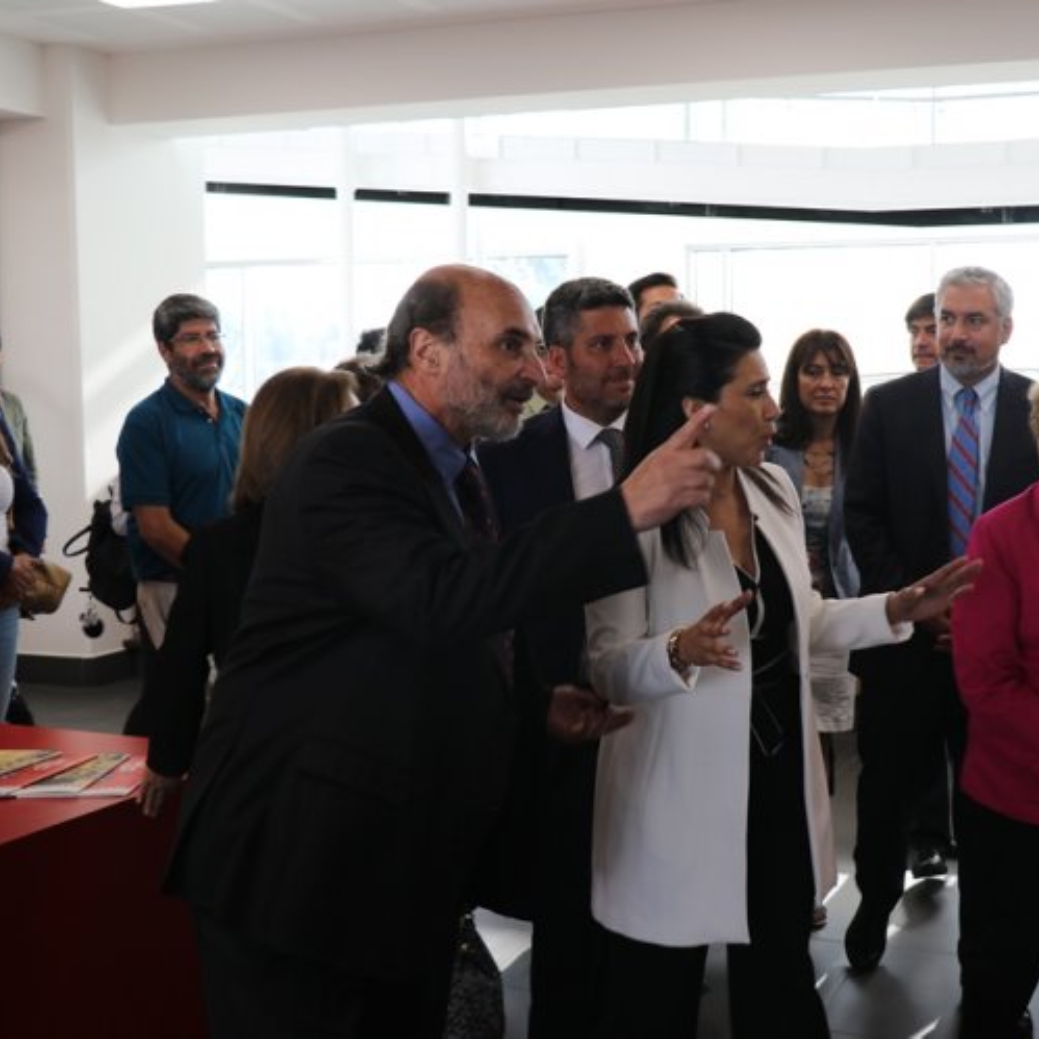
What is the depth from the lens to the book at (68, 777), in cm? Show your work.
Edges: (26, 798), (125, 753)
True size across the view ≈ 23.3 cm
Apparent size = √((125 - 26)² + (798 - 753)²) = 109 px
Focal length ≈ 1380 px
Depth = focal length · true size / apparent size = 1380 · 23.3 / 109 = 295.0 cm
